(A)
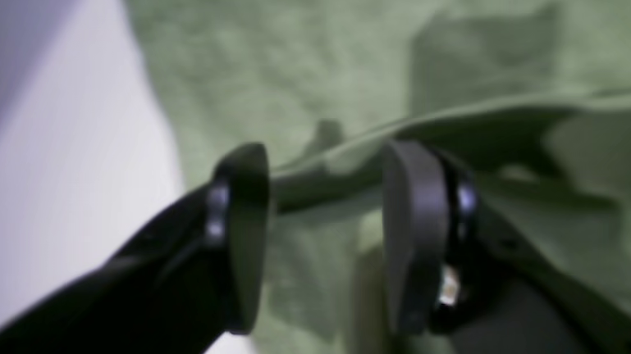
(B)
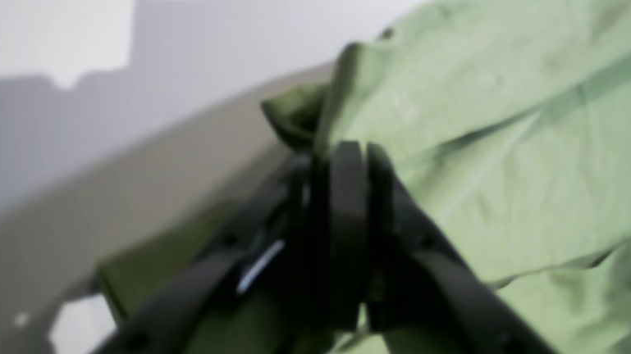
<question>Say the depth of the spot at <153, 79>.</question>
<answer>14.8 cm</answer>
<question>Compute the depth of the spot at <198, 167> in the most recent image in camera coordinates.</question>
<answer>15.7 cm</answer>
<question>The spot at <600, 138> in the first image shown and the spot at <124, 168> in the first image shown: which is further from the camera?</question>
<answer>The spot at <124, 168> in the first image shown</answer>
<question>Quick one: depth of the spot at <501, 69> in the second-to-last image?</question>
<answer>14.0 cm</answer>
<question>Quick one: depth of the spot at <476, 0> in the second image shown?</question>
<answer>21.4 cm</answer>
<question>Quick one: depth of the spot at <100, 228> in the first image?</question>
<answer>26.7 cm</answer>
